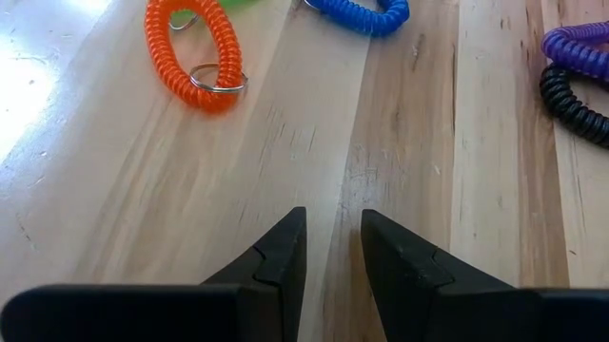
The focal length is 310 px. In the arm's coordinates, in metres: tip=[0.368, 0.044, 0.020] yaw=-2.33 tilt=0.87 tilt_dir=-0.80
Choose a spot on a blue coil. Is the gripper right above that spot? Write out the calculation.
Blue coil: at (366, 14)
Where the gripper would land: (332, 234)
Offset right in the picture ≈ 0.019 m
Offset up in the picture ≈ 0.102 m
Picture right, in the arm's axes = (cos(yaw), sin(yaw)) = (cos(-2.33), sin(-2.33)) = (-0.688, -0.725)
Picture up, in the arm's axes = (-sin(yaw), cos(yaw)) = (0.725, -0.688)
Move = offset right × picture right + offset up × picture up = 0.019 × (-0.688, -0.725) + 0.102 × (0.725, -0.688) = (0.061, -0.084) m
Goal = tip + move = (0.368, 0.044) + (0.061, -0.084) = (0.429, -0.040) m
Distance to move = √(0.061² + (-0.084)²) = 0.104 m
Lined up (within 0.02 m)? 0.104 ≥ 0.02, so no
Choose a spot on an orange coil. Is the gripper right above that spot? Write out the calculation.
Orange coil: at (195, 47)
Where the gripper would land: (332, 234)
Offset right in the picture ≈ -0.064 m
Offset up in the picture ≈ 0.089 m
Picture right, in the arm's axes = (cos(yaw), sin(yaw)) = (cos(-2.33), sin(-2.33)) = (-0.688, -0.725)
Picture up, in the arm's axes = (-sin(yaw), cos(yaw)) = (0.725, -0.688)
Move = offset right × picture right + offset up × picture up = -0.064 × (-0.688, -0.725) + 0.089 × (0.725, -0.688) = (0.109, -0.015) m
Goal = tip + move = (0.368, 0.044) + (0.109, -0.015) = (0.477, 0.029) m
Distance to move = √(0.109² + (-0.015)²) = 0.110 m
Lined up (within 0.02 m)? 0.110 ≥ 0.02, so no
